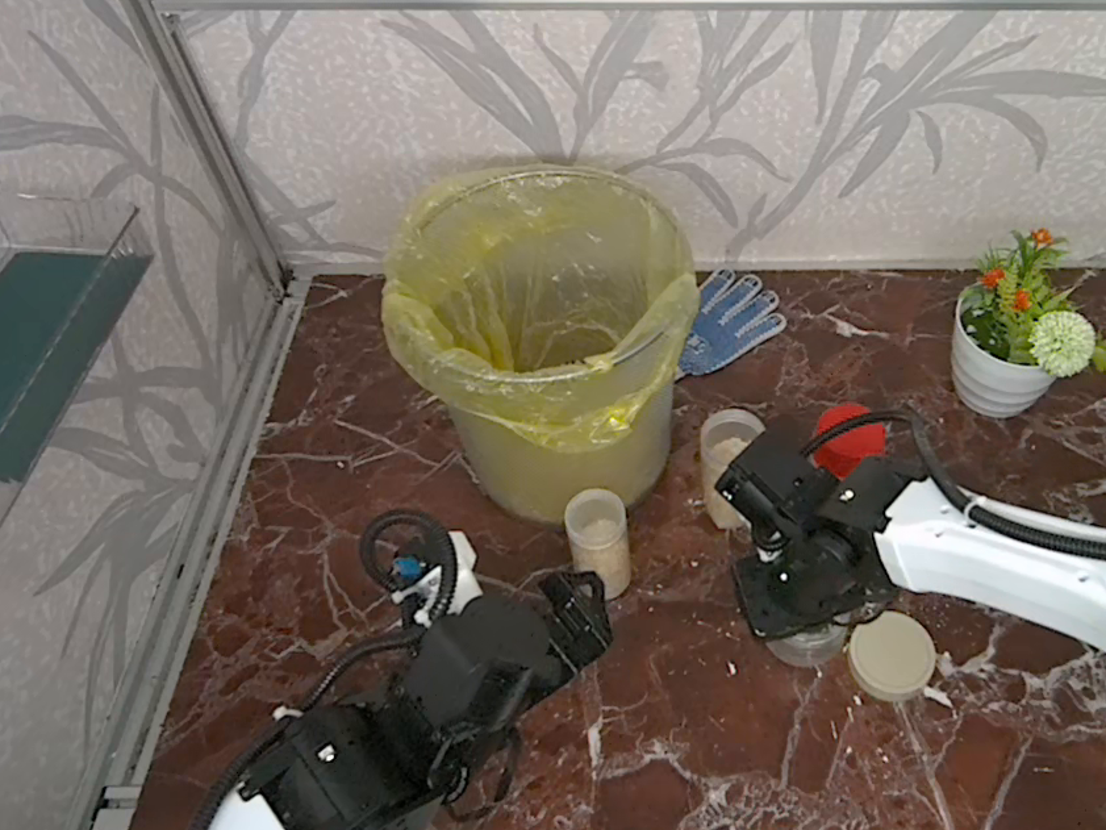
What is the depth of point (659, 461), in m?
1.03
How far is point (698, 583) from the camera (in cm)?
96.1
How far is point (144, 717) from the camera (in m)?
0.90
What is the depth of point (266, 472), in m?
1.05
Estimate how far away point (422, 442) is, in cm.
107.3
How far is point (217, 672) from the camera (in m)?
0.91
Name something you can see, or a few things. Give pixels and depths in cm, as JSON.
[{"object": "open clear oatmeal jar small", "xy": [599, 514], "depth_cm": 88.3}, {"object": "white pot artificial flowers", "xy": [1013, 328], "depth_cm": 98.3}, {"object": "blue dotted work glove", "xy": [737, 315], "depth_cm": 118.5}, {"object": "mesh trash bin yellow bag", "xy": [551, 316], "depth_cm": 103.5}]
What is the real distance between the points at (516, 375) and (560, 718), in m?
0.34
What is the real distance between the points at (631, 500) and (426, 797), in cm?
47.2
